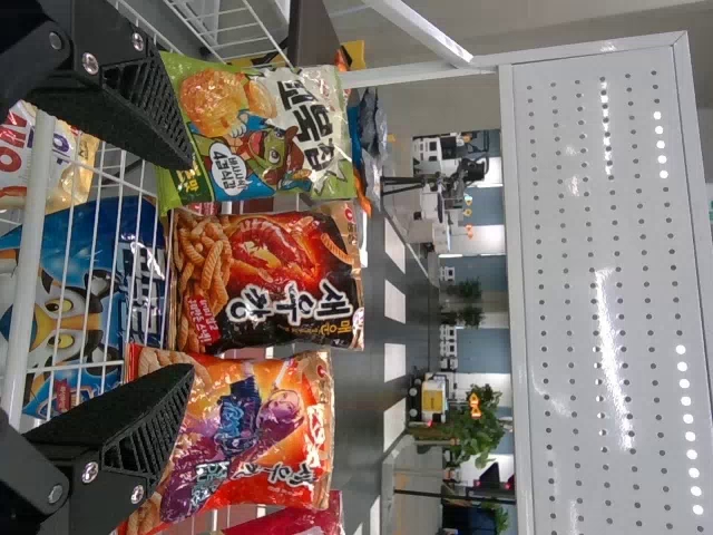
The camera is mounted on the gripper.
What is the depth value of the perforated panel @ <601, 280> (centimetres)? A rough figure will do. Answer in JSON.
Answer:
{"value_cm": 45}
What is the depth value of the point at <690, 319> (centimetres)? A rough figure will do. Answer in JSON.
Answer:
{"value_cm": 43}
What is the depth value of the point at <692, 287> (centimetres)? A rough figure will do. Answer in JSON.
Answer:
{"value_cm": 43}
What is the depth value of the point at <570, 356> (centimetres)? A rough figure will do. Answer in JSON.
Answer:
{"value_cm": 45}
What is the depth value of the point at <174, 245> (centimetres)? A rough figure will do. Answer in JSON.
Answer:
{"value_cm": 46}
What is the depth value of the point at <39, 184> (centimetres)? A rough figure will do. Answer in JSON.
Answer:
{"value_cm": 32}
